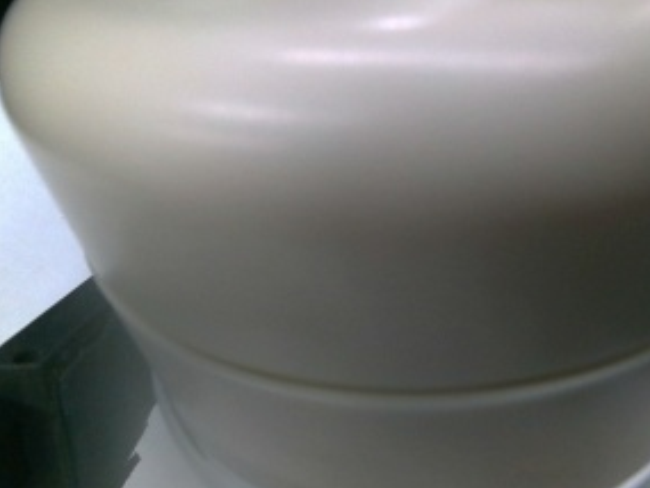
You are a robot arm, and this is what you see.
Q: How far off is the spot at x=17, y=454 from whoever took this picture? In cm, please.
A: 6.3 centimetres
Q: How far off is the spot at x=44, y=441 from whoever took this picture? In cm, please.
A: 6.3 centimetres
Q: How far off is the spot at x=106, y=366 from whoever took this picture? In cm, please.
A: 7.1 centimetres
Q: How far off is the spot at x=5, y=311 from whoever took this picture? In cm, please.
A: 18.3 centimetres
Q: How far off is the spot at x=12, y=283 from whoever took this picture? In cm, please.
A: 19.3 centimetres
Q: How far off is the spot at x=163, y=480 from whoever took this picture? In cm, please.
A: 12.8 centimetres
